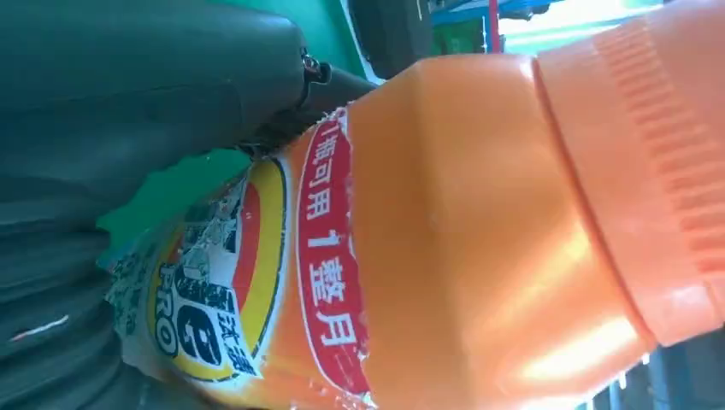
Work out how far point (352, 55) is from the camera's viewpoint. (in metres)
Approximately 0.697 m
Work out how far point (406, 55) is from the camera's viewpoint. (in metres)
Approximately 0.734 m
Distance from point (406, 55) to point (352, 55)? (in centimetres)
Approximately 11.4 cm
